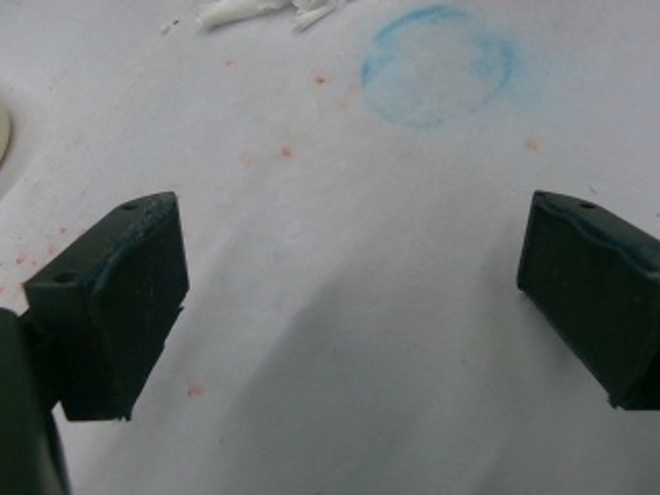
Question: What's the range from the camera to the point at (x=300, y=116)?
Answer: 146 millimetres.

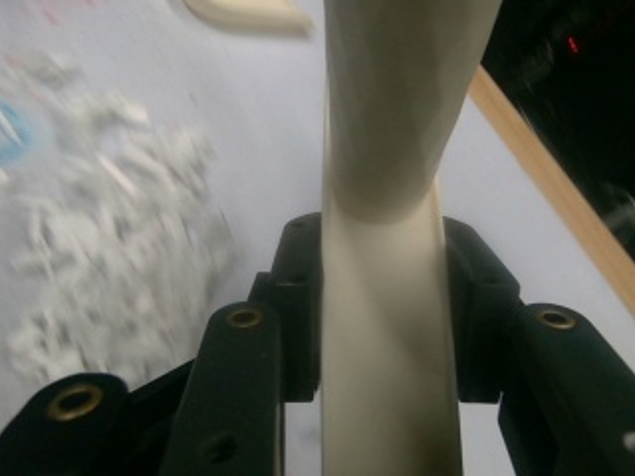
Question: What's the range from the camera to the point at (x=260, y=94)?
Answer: 308 millimetres.

